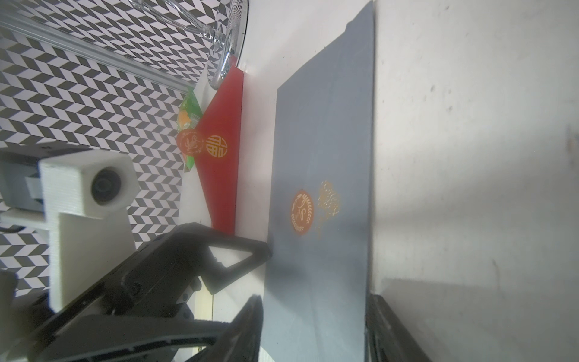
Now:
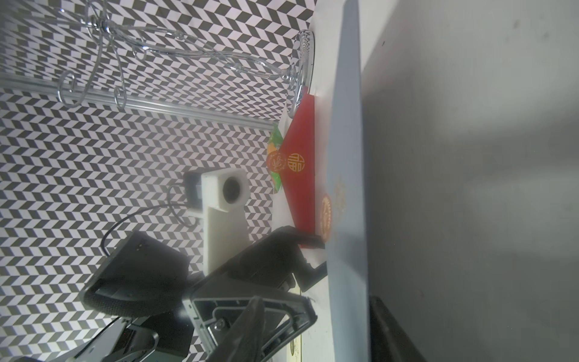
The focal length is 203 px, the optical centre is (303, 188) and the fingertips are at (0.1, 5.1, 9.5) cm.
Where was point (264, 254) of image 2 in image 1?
[163, 263]
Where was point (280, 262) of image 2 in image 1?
[183, 267]
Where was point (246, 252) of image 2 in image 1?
[134, 266]
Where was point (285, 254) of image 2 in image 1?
[190, 257]
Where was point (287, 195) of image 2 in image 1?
[203, 184]
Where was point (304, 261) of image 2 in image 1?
[214, 261]
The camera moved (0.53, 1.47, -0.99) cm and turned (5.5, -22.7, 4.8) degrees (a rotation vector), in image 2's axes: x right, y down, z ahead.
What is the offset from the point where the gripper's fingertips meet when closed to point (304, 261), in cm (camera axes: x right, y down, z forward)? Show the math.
Match in image 1: (214, 261)
Lens distortion: small
Corrected for the turn = (214, 261) rotated by (-5.5, 22.7, -4.8) degrees = (305, 281)
Disparity in y = 281 − 261 = 20 px
Pixels from centre = 281 − 188 = 93 px
Depth = (focal length × move down − pixels from centre × move ahead) / disparity = (203 × 1.47 − 93 × (-0.99)) / 20 = (298.41 − (-92.07)) / 20 = 390.48 / 20 = 19.5 cm
Right of the camera ≈ 0.1 cm
Down from the camera ≈ 6.6 cm
From the fingertips = (right, down, depth) − fingertips = (0.1, 6.6, 19.5) − (0.1, 5.1, 9.5) = (0.0, 1.5, 10.0) cm
Between the fingers? no
